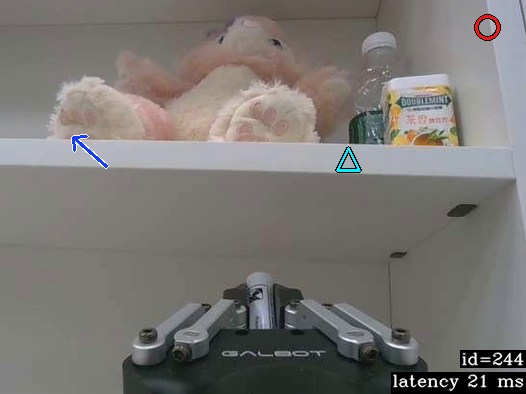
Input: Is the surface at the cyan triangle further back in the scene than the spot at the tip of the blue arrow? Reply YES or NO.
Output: NO
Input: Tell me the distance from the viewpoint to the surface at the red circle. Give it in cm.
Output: 24 cm
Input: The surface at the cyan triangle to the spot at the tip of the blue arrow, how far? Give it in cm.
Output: 18 cm
